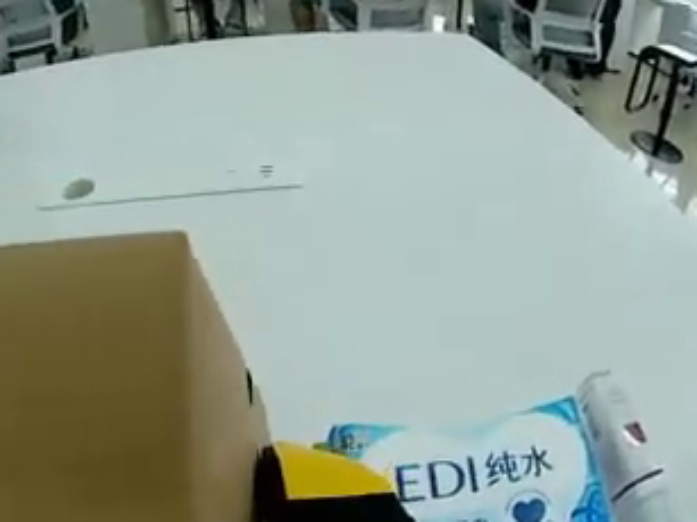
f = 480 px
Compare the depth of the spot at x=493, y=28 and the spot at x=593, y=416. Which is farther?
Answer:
the spot at x=493, y=28
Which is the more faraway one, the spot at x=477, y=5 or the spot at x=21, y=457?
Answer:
the spot at x=477, y=5
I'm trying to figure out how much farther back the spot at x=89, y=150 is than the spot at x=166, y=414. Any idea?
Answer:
18.4 in
